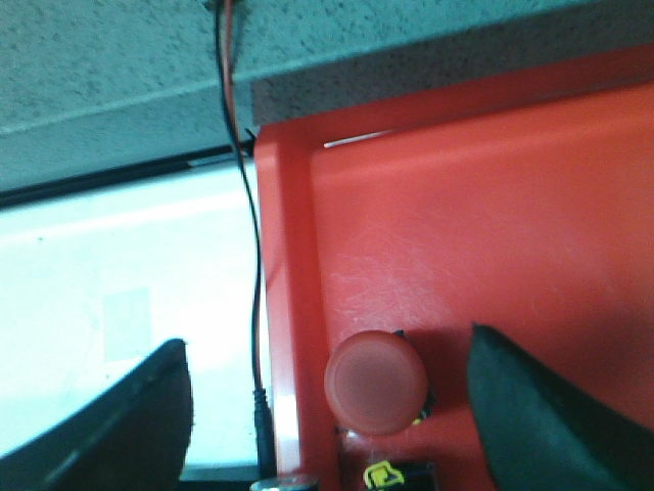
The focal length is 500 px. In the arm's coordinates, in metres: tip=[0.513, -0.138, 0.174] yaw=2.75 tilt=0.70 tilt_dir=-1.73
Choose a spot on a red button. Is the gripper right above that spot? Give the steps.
Red button: at (374, 381)
Where the gripper would land: (375, 381)
Error right in the picture ≈ 0.000 m
Error up in the picture ≈ 0.001 m
Picture right, in the arm's axes = (cos(yaw), sin(yaw)) = (cos(2.75), sin(2.75)) = (-0.924, 0.382)
Picture up, in the arm's axes = (-sin(yaw), cos(yaw)) = (-0.382, -0.924)
Move = error right × picture right + error up × picture up = 0.000 × (-0.924, 0.382) + 0.001 × (-0.382, -0.924) = (0.000, -0.001) m
Target = tip + move = (0.513, -0.138) + (0.000, -0.001) = (0.513, -0.139) m
Length of the move = √(0.000² + (-0.001)²) = 0.001 m
Lined up (within 0.02 m)? 0.001 < 0.02, so yes
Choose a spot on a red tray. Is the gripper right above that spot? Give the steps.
Red tray: at (491, 215)
Where the gripper would land: (375, 381)
Error right in the picture ≈ 0.057 m
Error up in the picture ≈ 0.084 m
Picture right, in the arm's axes = (cos(yaw), sin(yaw)) = (cos(2.75), sin(2.75)) = (-0.924, 0.382)
Picture up, in the arm's axes = (-sin(yaw), cos(yaw)) = (-0.382, -0.924)
Move = error right × picture right + error up × picture up = 0.057 × (-0.924, 0.382) + 0.084 × (-0.382, -0.924) = (-0.085, -0.056) m
Target = tip + move = (0.513, -0.138) + (-0.085, -0.056) = (0.428, -0.194) m
Length of the move = √((-0.085)² + (-0.056)²) = 0.102 m
Lined up (within 0.02 m)? 0.102 ≥ 0.02, so no
